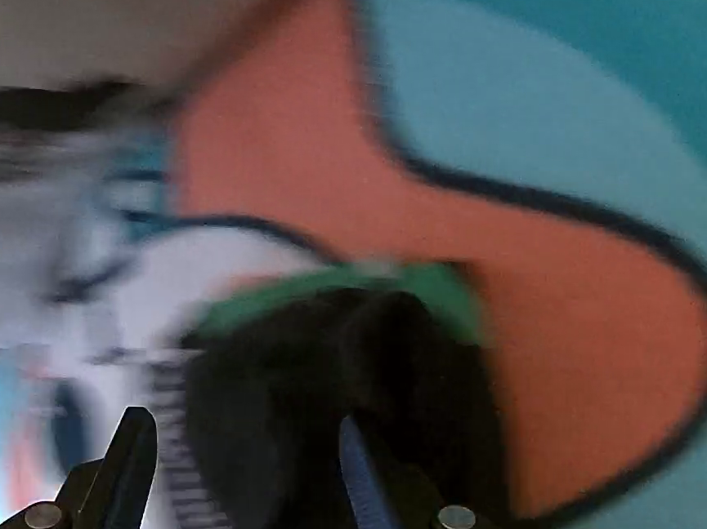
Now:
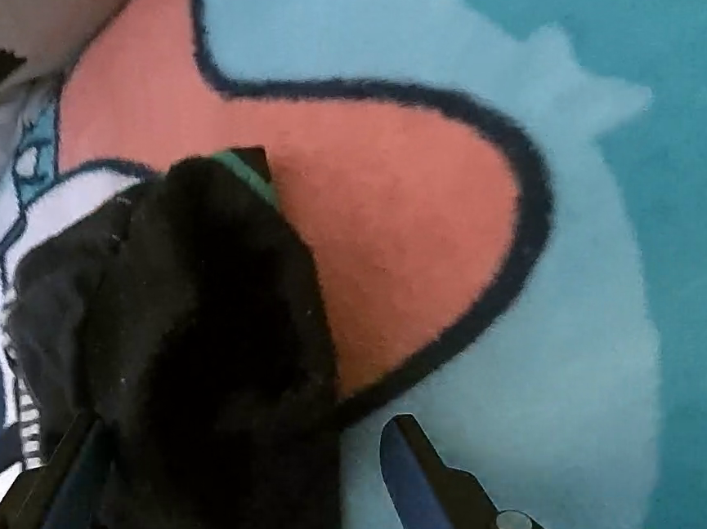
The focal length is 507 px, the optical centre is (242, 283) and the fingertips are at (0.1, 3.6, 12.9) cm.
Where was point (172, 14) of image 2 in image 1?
[334, 65]
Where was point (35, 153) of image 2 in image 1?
[144, 188]
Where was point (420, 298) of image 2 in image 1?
[614, 427]
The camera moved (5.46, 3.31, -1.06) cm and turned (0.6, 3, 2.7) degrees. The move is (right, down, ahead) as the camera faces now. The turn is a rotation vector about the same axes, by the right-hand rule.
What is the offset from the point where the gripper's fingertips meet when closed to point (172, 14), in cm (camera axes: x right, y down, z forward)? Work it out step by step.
In image 1: (334, 65)
Lens distortion: too large to triangulate
Depth ≈ 21.3 cm
Right of the camera ≈ -3.3 cm
Down from the camera ≈ -12.7 cm
Offset = (right, down, depth) − fingertips = (-3.3, -12.7, 21.3) − (0.1, 3.6, 12.9) = (-3.4, -16.3, 8.4) cm
Between the fingers? no
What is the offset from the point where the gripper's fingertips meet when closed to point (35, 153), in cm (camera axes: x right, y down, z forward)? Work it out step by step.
In image 1: (144, 188)
Lens distortion: too large to triangulate
Depth ≈ 30.5 cm
Right of the camera ≈ -13.6 cm
Down from the camera ≈ -8.5 cm
Offset = (right, down, depth) − fingertips = (-13.6, -8.5, 30.5) − (0.1, 3.6, 12.9) = (-13.7, -12.1, 17.6) cm
Between the fingers? no
